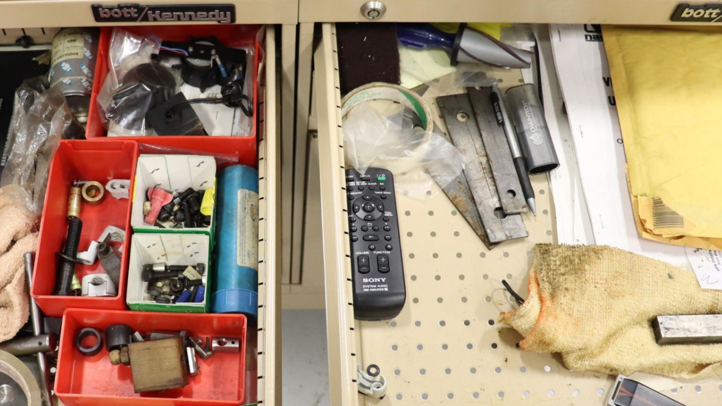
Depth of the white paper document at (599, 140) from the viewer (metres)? 0.902 m
